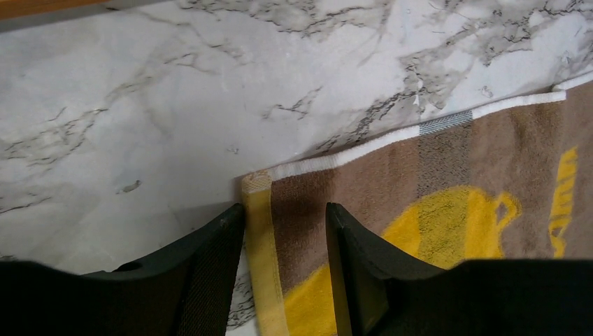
How far is the surface at x=363, y=166 from the surface at x=515, y=199 (inches)? Just the number.
5.9
What's the distance to the surface at x=268, y=163 from the camera position (inches)? Just the number.
6.0
Answer this for the image: the surface at x=217, y=185 closer to the camera than the surface at x=366, y=148? True or false?
true
Depth of the surface at x=189, y=206 from the viewer (inches)? Just the number.
5.6
Which is farther out, the surface at x=515, y=199 or the surface at x=363, y=166?
surface at x=515, y=199
For this image, is the surface at x=390, y=146 less than 4.9 in away from the camera? True or false?
false
Measure the straight-line distance from the surface at x=390, y=146 to the surface at x=217, y=185. Use inches. Just the number.
4.0
how far is it the surface at x=366, y=148 to the surface at x=268, y=163
Use inches. Just the number.
2.3
